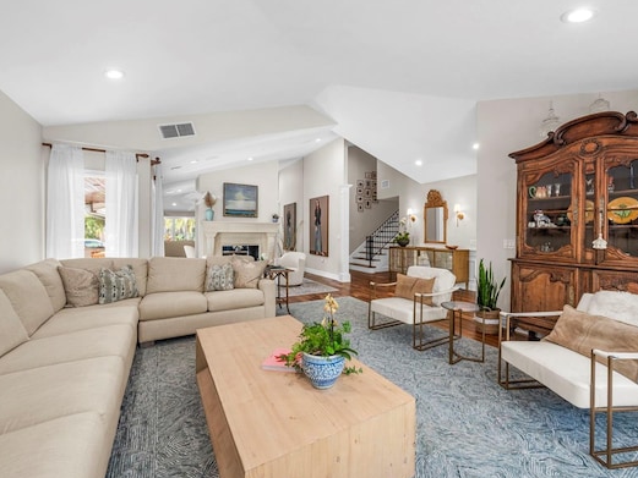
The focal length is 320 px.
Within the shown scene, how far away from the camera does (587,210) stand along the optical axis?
2750 millimetres

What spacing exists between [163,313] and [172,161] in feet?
10.4

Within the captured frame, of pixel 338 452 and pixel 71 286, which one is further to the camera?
pixel 71 286

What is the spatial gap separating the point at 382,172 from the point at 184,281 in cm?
667

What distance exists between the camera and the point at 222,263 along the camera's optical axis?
4.24 m

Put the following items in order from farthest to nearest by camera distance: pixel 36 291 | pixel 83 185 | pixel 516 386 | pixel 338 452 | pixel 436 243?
pixel 436 243, pixel 83 185, pixel 36 291, pixel 516 386, pixel 338 452

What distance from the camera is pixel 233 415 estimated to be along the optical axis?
4.83 ft

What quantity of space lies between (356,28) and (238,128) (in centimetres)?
268

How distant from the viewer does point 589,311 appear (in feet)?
7.23

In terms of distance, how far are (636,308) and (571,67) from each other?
202cm

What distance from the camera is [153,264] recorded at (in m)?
4.02

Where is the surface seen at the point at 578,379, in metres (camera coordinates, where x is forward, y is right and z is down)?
(1.71, 1.49, 0.81)

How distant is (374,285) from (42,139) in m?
4.24

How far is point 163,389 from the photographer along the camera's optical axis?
2.52 m

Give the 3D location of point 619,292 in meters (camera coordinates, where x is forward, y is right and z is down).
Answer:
(2.13, 2.16, 0.39)

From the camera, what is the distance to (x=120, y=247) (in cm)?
448

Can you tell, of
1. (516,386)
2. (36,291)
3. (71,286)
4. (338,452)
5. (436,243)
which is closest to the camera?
(338,452)

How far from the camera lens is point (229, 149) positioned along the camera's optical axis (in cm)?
557

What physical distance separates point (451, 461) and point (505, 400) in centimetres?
86

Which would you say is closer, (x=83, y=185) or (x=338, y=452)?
(x=338, y=452)

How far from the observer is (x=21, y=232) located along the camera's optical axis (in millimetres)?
3458

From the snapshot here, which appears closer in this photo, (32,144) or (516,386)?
(516,386)

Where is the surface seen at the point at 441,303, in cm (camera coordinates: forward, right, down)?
(320, 127, 67)
